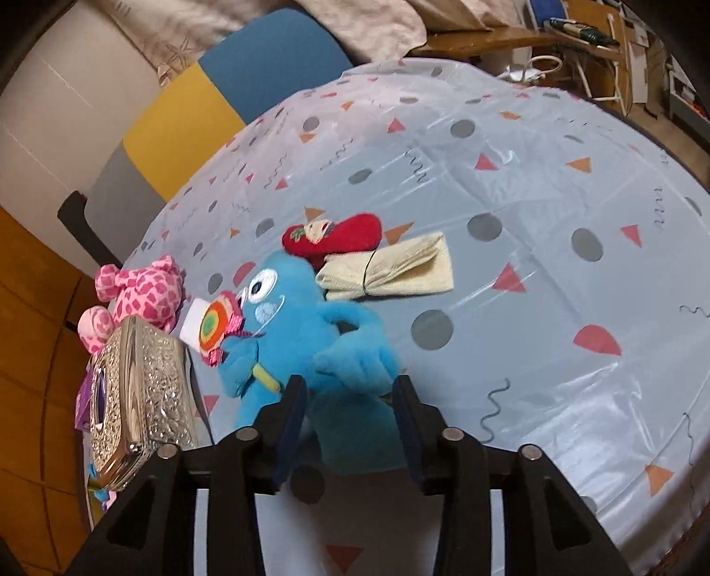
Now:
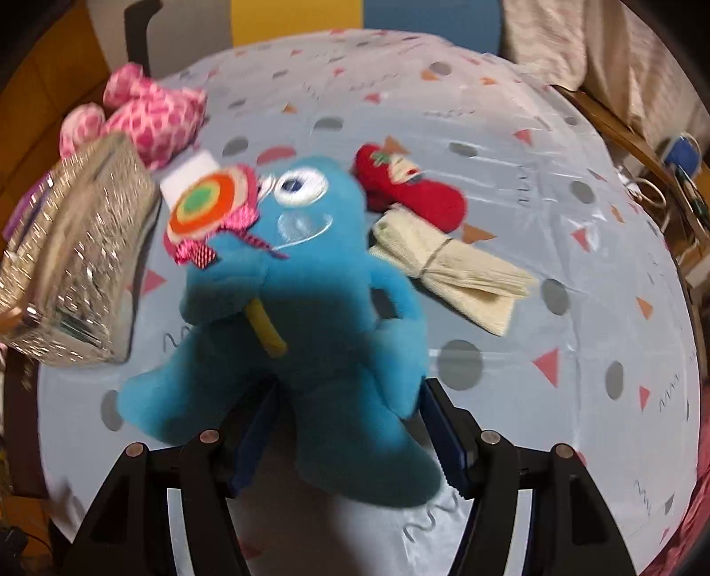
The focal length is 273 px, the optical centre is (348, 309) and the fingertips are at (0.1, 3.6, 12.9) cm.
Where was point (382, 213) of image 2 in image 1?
[325, 266]
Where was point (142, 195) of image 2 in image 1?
[171, 350]
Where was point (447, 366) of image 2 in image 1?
[422, 337]
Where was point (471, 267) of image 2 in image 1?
[391, 261]
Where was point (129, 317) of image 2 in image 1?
[205, 430]
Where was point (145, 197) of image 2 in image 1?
[174, 350]
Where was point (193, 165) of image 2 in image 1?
[193, 311]
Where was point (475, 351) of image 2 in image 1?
[439, 313]
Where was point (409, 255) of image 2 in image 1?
[348, 283]
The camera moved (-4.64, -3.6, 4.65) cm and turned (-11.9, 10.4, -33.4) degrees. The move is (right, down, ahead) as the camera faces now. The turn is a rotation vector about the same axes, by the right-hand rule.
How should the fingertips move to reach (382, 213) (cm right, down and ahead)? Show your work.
Match in image 1: (325, 266)
Lens distortion: small
With the camera's turn undone = (325, 266) rotated by (11.9, -10.4, 33.4) degrees = (321, 185)
Shift in x = 321 - 382 = -61 px
Pixels from centre = 321 - 348 = -27 px
Depth = (focal length * move right - pixels from centre * move ahead) / shift = (273 * (-4.64) - (-27) * 4.65) / (-61) = (-1266.72 - (-125.55)) / (-61) = -1141.17 / (-61) = 18.7 cm
Right of the camera ≈ 2.4 cm
Down from the camera ≈ -7.0 cm
Offset = (right, down, depth) - fingertips = (2.4, -7.0, 18.7) - (0.1, 3.6, 12.9) = (2.3, -10.6, 5.8) cm
Is that point where the fingertips would close? no
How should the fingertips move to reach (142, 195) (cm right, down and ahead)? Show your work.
Match in image 1: (171, 350)
Lens distortion: too large to triangulate
Estimated depth ≈ 16.6 cm
Right of the camera ≈ -17.4 cm
Down from the camera ≈ -9.7 cm
Offset = (right, down, depth) - fingertips = (-17.4, -9.7, 16.6) - (0.1, 3.6, 12.9) = (-17.5, -13.3, 3.7) cm
Is that point where the fingertips would close? no
